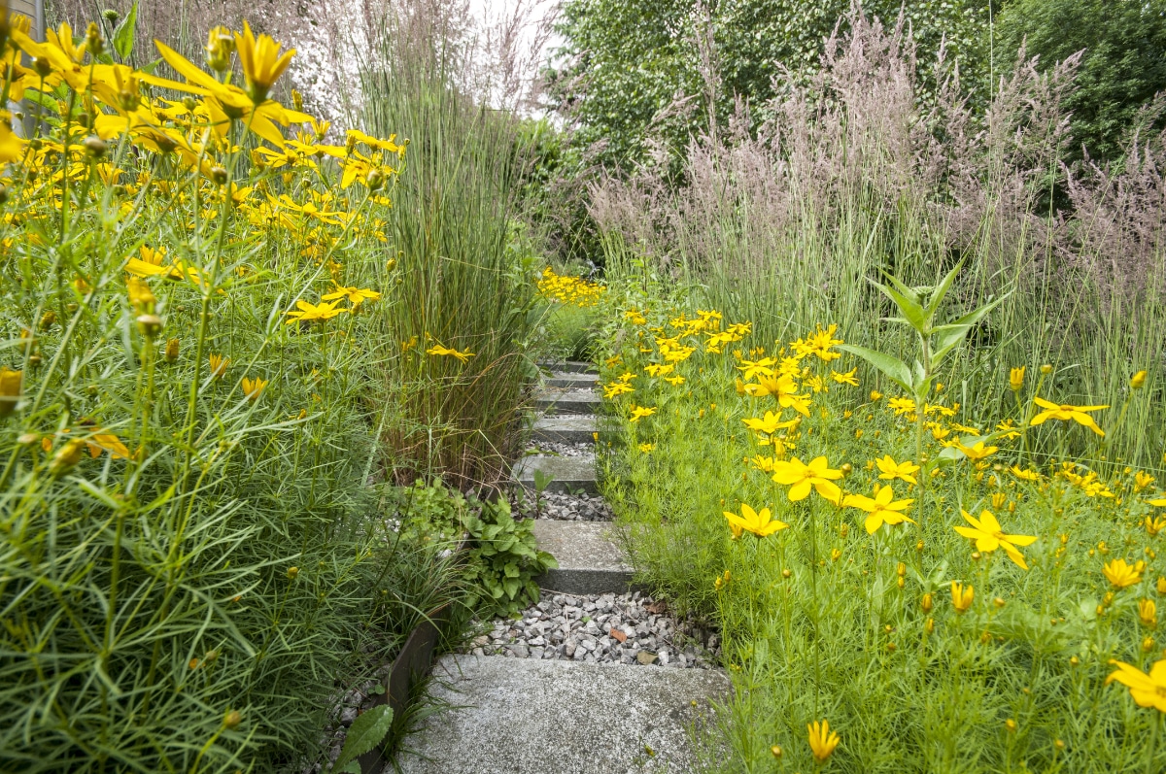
I want to know how far the yellow daisy-like flower at pixel (260, 62) is from the camera. [millimetres] Roughly is fine.
Answer:
285
How far is the yellow flower at pixel (995, 536) from me, looking through this camera (millimetres)? Roughly is fine.
Answer:
369
i need the depth for the point at (1080, 573)
[millimetres] Roughly is fine.
Answer:
519
